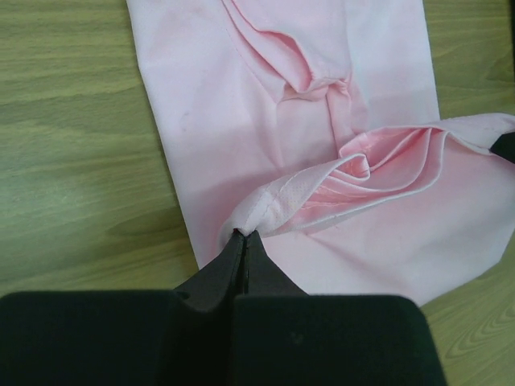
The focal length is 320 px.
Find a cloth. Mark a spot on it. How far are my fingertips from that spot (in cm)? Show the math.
Where the fingertips would meet: pixel (246, 236), depth ≈ 14.9 cm
Cloth: pixel (302, 100), depth ≈ 23.5 cm
Forward = object depth - fingertip depth = 23.5 - 14.9 = 8.6 cm
Right of the fingertips ≈ 3.9 cm
Down from the fingertips ≈ -9.1 cm
Distance = sqrt(forward^2 + right^2 + down^2) = sqrt(8.6^2 + 3.9^2 + (-9.1)^2) = 13.1 cm
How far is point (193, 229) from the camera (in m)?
0.20
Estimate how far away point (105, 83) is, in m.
0.18
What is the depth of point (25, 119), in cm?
16.4
